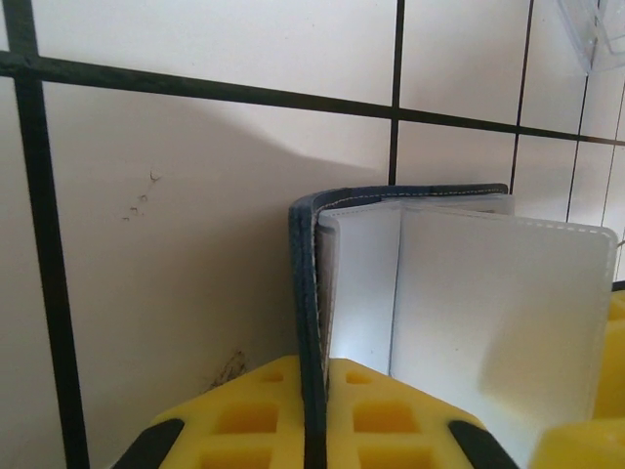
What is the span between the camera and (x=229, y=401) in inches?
2.77

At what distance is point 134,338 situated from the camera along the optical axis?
0.083 metres

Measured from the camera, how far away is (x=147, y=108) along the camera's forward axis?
7.7 centimetres

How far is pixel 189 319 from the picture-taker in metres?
0.091

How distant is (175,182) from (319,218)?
0.033 metres

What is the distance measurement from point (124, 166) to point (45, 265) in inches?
0.91

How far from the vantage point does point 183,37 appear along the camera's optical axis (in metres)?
0.079

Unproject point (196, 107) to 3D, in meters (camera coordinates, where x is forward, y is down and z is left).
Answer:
(0.084, -0.028, 0.025)

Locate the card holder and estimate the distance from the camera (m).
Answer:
[305,254], 0.080 m

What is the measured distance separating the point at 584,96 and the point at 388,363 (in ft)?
0.785

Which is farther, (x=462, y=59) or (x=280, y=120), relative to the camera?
(x=462, y=59)

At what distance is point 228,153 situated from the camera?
0.090 metres

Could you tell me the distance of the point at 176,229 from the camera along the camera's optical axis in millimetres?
85

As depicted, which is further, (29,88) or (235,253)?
(235,253)

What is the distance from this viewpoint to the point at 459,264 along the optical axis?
0.104m

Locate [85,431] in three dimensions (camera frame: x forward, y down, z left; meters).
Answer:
(0.079, 0.040, 0.047)

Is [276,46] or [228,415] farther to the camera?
[276,46]

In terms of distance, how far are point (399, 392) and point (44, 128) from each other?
0.080 metres
